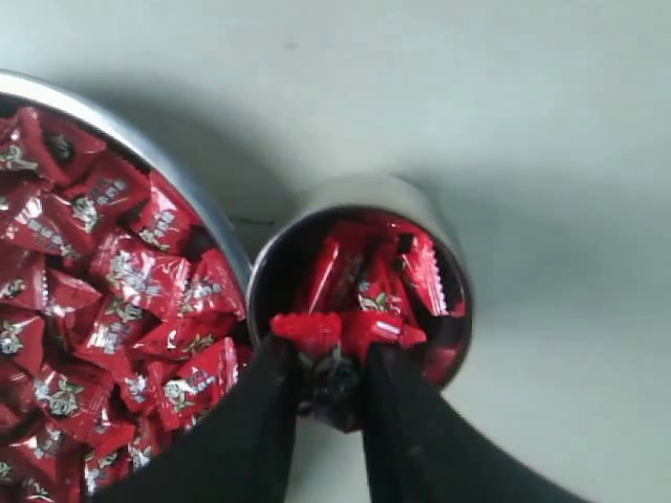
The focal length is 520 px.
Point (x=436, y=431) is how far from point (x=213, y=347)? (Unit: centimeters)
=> 15.2
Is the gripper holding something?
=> Yes, there is a shiny wrapped item between its fingers.
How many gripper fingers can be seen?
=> Two fingers
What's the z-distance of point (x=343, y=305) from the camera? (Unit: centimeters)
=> 16.7
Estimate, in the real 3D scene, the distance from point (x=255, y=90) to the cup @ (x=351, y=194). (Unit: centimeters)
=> 8.1
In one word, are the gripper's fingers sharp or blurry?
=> Blurry
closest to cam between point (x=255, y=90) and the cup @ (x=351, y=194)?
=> cup @ (x=351, y=194)
